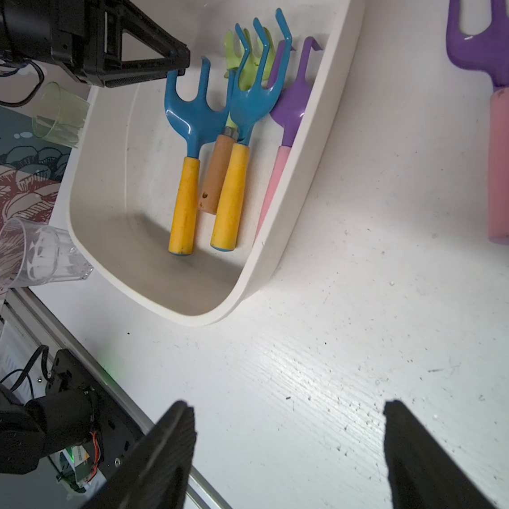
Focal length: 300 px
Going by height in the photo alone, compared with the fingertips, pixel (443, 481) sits lower.
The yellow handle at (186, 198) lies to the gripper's left.
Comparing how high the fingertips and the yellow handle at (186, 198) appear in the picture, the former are lower.
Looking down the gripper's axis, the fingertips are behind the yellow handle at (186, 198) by 9.6 inches.
